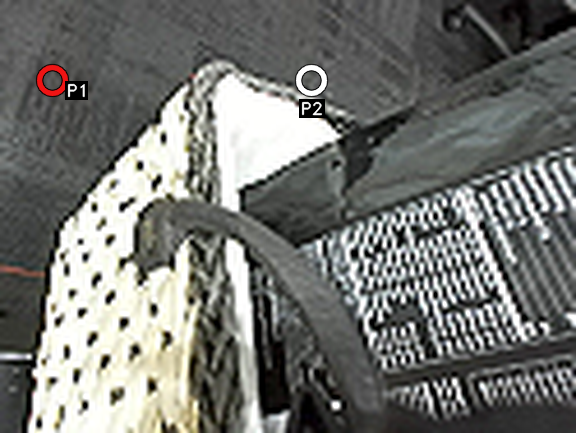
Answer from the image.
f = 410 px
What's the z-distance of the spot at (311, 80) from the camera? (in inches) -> 40.3 inches
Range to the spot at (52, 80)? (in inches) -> 25.6 inches
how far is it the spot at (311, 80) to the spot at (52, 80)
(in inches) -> 23.1 inches
